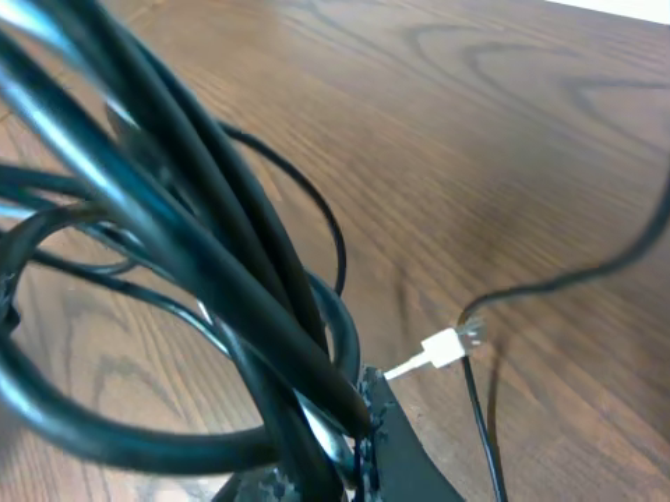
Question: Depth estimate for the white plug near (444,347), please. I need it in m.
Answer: Approximately 0.309 meters.

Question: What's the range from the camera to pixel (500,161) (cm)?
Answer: I'd say 38.0 centimeters.

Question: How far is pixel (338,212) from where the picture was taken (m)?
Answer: Roughly 0.404 meters.

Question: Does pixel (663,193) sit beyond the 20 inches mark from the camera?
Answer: no

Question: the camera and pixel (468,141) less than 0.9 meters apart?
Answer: yes

